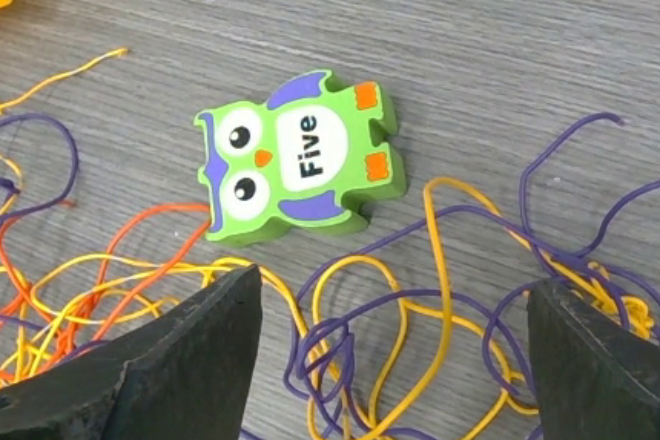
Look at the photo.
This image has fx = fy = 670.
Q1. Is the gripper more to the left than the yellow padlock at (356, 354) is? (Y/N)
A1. I can't spot any yellow padlock.

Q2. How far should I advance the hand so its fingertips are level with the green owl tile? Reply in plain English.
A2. The green owl tile: 74 millimeters.

